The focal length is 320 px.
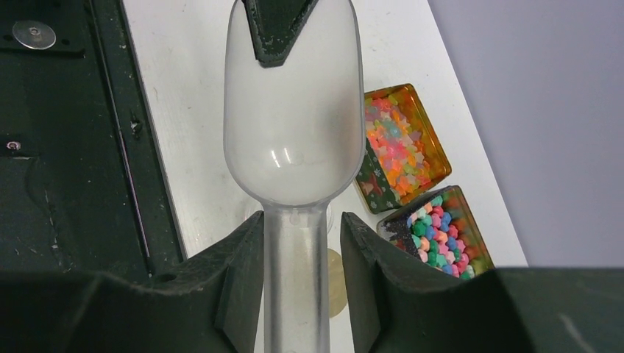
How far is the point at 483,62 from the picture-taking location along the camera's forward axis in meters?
0.727

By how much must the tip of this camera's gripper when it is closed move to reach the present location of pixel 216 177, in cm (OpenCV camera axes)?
(-10.1, -1.7, 20.6)

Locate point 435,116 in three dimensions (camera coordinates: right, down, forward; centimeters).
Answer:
(26.2, -12.4, 66.2)

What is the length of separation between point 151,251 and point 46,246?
0.260 ft

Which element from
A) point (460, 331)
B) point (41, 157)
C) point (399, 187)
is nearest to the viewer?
point (460, 331)

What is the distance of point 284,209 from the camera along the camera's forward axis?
124 millimetres

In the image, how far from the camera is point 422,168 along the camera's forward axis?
0.551 m

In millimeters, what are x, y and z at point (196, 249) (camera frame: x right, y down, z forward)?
(-114, 74, 322)

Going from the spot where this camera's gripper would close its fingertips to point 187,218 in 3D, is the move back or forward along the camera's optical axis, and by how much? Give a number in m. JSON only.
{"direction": "forward", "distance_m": 0.176}

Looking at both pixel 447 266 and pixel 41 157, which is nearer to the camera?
pixel 41 157

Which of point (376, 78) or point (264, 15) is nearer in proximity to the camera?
point (264, 15)

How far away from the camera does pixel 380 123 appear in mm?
525

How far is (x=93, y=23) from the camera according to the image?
1.082 feet

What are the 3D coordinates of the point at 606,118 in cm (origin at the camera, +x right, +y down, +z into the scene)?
(54.2, -10.5, 57.6)

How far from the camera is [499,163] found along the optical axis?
0.737 metres

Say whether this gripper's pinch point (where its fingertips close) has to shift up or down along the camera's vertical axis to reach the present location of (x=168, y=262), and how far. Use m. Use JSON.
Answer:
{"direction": "down", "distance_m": 0.065}

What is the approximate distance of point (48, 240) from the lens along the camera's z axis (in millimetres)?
257

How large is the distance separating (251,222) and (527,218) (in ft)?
2.557

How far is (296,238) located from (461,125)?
697mm

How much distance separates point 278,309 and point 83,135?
279 mm

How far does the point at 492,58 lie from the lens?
71.1 centimetres

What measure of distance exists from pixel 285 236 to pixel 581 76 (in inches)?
28.90

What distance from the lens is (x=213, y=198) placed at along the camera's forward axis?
0.347 metres

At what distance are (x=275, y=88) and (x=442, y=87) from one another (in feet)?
2.238

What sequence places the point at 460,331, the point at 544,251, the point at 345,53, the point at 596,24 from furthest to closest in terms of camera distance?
the point at 544,251, the point at 596,24, the point at 345,53, the point at 460,331

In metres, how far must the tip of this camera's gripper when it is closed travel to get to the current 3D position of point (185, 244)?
0.213

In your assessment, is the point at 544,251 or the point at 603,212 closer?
the point at 603,212
